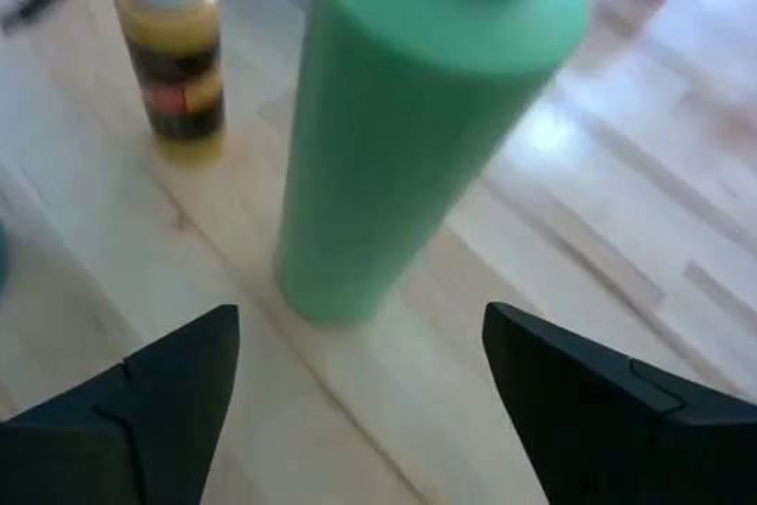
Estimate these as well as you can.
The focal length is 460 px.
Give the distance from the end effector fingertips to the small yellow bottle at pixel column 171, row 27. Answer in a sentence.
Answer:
The distance from the fingertips to the small yellow bottle at pixel column 171, row 27 is 11.5 cm.
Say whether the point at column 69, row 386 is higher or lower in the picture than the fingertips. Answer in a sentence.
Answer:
The point at column 69, row 386 is lower in the picture.
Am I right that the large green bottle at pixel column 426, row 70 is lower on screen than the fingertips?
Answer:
No.
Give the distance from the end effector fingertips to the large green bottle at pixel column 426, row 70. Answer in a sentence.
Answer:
The distance from the fingertips to the large green bottle at pixel column 426, row 70 is 6.1 cm.
